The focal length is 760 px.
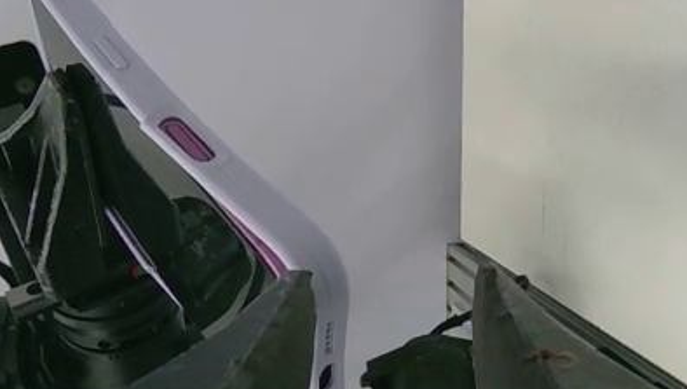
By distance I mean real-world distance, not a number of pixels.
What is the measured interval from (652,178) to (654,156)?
0.014 m

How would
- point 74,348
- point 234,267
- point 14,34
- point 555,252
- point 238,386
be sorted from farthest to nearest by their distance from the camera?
point 14,34, point 555,252, point 74,348, point 234,267, point 238,386

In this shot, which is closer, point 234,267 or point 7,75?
point 234,267

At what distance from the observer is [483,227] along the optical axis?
29.14 inches

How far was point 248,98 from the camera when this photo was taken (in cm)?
78.9

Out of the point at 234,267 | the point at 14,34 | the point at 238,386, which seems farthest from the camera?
the point at 14,34

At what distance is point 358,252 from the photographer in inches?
32.98

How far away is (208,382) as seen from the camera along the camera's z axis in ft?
0.289

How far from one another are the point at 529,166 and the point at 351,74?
0.252 m

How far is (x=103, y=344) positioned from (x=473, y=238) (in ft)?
1.581

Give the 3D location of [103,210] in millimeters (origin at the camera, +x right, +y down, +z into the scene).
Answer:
(-84, 6, 274)

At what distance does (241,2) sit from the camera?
2.527ft

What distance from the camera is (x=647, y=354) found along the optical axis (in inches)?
17.74

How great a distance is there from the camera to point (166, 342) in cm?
35.7

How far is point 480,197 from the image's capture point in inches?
29.36

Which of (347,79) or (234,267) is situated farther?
(347,79)

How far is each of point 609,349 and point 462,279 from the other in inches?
11.54

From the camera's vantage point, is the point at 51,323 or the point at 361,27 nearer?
the point at 51,323

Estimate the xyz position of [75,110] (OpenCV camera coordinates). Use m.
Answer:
(-0.084, -0.027, 0.246)

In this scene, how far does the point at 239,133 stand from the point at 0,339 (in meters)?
0.463

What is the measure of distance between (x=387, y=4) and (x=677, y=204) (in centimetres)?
45.3

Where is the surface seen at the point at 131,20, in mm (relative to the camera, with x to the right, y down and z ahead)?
(-207, -172, 758)

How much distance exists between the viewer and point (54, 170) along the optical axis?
0.263 m
